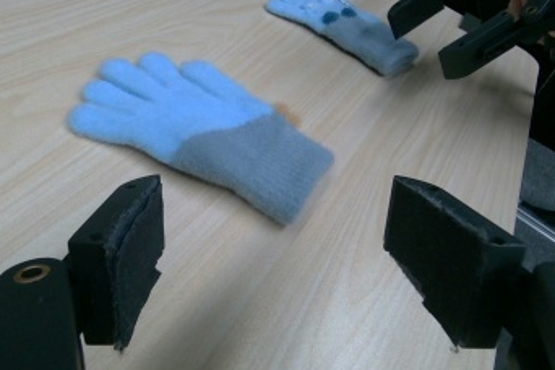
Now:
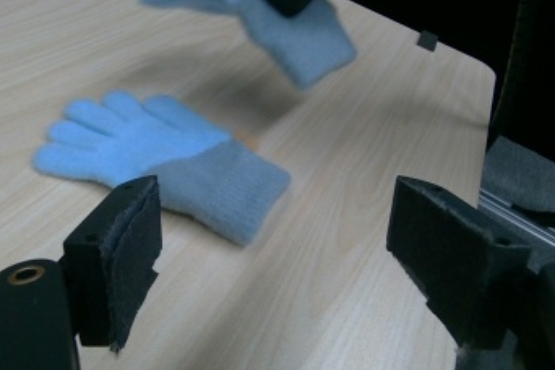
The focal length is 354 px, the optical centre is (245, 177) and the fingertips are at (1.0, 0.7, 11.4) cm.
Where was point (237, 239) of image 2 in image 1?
[280, 218]
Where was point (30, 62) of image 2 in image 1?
[62, 15]
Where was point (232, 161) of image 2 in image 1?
[275, 136]
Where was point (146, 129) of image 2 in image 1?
[186, 95]
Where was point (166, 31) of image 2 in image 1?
out of view
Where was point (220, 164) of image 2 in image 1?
[262, 138]
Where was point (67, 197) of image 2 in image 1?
[103, 161]
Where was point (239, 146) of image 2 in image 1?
[281, 121]
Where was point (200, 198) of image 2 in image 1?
[243, 173]
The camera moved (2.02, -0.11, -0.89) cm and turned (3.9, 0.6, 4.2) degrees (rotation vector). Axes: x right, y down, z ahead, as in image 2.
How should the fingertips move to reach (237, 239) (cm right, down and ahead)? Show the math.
Same point in image 1: (280, 218)
Lens distortion: small
With the camera's turn undone = (280, 218) rotated by (-3.9, -0.6, -4.2) degrees = (280, 240)
Parallax in x = 280 − 237 = 43 px
Pixels from centre = 280 − 245 = 35 px
Depth = (focal length × move right − pixels from centre × move ahead) / parallax = (354 × 2.02 − 35 × (-0.89)) / 43 = (715.08 − (-31.15)) / 43 = 746.23 / 43 = 17.4 cm
Right of the camera = (x − centre x) × depth / focal length = (237 − 245) × 17.4 / 354 = -0.4 cm
Down from the camera = (y − centre y) × depth / focal length = (239 − 177) × 17.4 / 354 = 3.0 cm
From the fingertips = (right, down, depth) − fingertips = (-0.4, 3.0, 17.4) − (1.0, 0.7, 11.4) = (-1.4, 2.3, 6.0) cm
Would closing now pinch that exact spot? no
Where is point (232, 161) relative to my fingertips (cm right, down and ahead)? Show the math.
Same point in image 1: (275, 136)
Lens distortion: small
With the camera's turn undone = (275, 136) rotated by (-3.9, -0.6, -4.2) degrees = (269, 158)
Parallax in x = 269 − 232 = 37 px
Pixels from centre = 269 − 245 = 24 px
Depth = (focal length × move right − pixels from centre × move ahead) / parallax = (354 × 2.02 − 24 × (-0.89)) / 37 = (715.08 − (-21.36)) / 37 = 736.44 / 37 = 19.9 cm
Right of the camera = (x − centre x) × depth / focal length = (232 − 245) × 19.9 / 354 = -0.7 cm
Down from the camera = (y − centre y) × depth / focal length = (161 − 177) × 19.9 / 354 = -0.9 cm
From the fingertips = (right, down, depth) − fingertips = (-0.7, -0.9, 19.9) − (1.0, 0.7, 11.4) = (-1.7, -1.6, 8.5) cm
Would closing now pinch that exact spot? no
